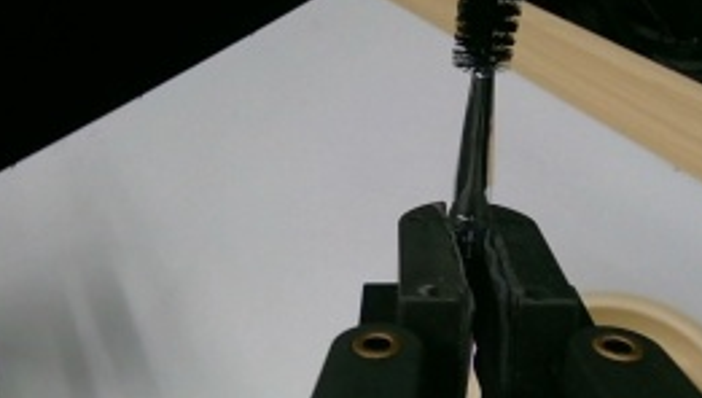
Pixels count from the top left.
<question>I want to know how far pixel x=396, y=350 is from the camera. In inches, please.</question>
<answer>2.7 in or so.</answer>
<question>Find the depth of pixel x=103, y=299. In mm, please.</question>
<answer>Roughly 422 mm from the viewpoint.</answer>
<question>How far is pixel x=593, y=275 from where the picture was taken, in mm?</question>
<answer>323 mm or so.</answer>
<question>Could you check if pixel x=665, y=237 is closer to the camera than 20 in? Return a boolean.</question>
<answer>True</answer>
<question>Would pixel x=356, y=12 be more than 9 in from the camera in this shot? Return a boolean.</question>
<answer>True</answer>
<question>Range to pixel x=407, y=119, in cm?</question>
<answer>45.5 cm.</answer>
